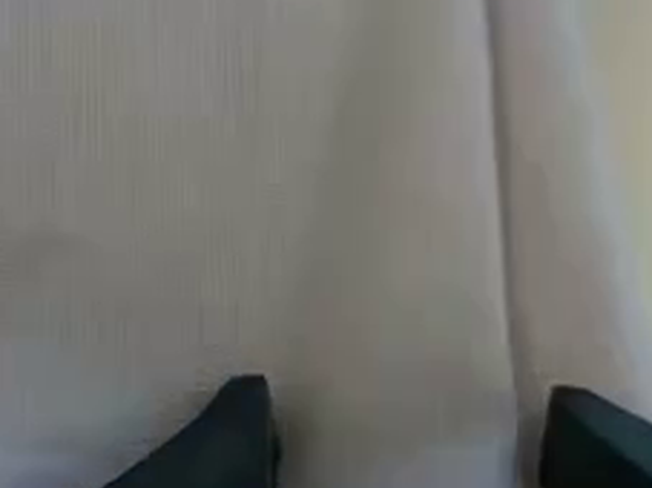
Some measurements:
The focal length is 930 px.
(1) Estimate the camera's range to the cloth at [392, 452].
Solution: 11 centimeters
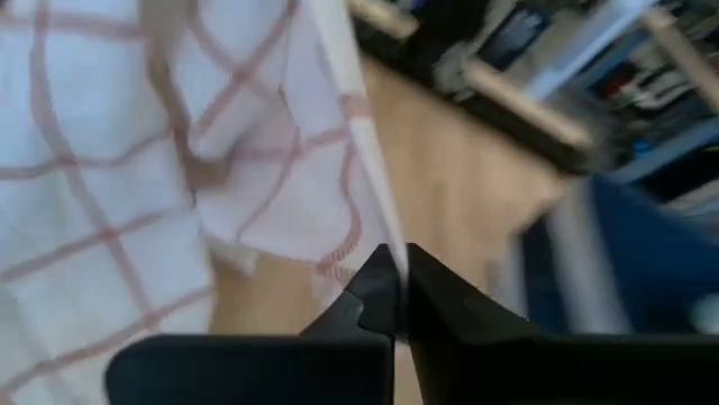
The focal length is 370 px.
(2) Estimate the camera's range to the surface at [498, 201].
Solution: 44 centimeters
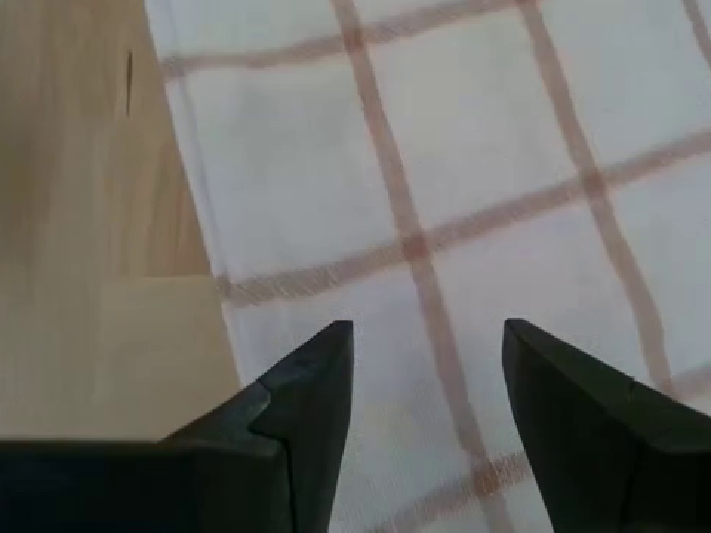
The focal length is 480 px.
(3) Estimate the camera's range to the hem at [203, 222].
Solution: 13 centimeters
